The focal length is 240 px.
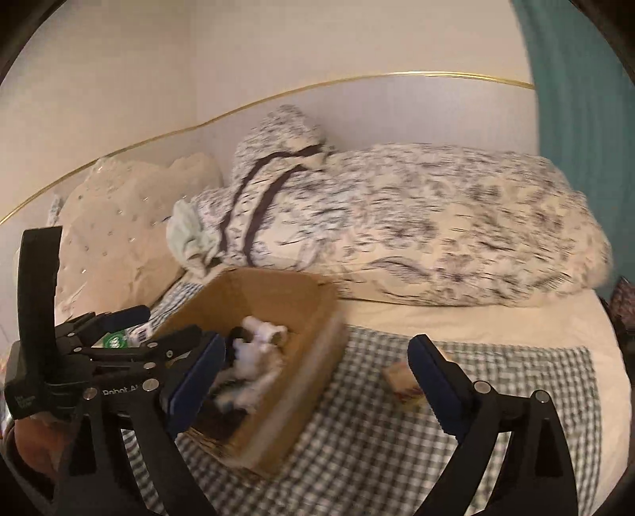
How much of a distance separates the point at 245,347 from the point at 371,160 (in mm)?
561

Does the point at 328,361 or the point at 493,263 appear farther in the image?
the point at 493,263

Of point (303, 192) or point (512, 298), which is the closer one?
point (512, 298)

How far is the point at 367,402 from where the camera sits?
32.2 cm

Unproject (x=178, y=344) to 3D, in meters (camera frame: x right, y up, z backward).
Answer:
(-0.096, -0.054, -0.144)

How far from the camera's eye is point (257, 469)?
190mm

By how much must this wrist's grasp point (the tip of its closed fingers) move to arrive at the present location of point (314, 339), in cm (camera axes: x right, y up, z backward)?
(-0.4, -4.9, -15.3)

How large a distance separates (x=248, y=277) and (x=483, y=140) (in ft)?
3.500

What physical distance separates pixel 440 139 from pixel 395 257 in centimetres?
79.0

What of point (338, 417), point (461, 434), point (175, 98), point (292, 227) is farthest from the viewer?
point (175, 98)

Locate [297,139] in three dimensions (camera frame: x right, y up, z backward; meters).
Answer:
(-0.069, 0.437, -0.763)

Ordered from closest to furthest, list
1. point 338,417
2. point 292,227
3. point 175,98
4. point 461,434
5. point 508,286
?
point 461,434 → point 338,417 → point 508,286 → point 292,227 → point 175,98

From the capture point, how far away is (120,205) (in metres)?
1.018

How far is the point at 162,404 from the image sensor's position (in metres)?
0.063

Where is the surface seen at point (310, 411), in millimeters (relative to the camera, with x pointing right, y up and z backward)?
(-9, -196, -292)

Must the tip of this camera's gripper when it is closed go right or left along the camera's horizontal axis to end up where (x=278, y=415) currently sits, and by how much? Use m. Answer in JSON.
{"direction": "left", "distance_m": 0.041}

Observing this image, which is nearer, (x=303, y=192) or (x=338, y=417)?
(x=338, y=417)

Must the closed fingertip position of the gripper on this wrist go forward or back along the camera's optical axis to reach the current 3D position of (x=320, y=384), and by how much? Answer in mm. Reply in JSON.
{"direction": "forward", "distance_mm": 177}

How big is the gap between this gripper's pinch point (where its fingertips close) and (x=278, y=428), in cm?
16.8

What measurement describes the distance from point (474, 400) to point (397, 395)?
10.73 inches

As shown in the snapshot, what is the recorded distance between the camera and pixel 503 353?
305mm

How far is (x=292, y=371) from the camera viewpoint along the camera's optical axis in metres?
0.242

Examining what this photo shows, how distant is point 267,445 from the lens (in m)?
0.202

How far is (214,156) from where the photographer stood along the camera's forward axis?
156.8 centimetres

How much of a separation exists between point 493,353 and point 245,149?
0.940 meters

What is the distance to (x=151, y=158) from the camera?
1.208 meters

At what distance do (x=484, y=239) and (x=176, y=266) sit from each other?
86.7cm
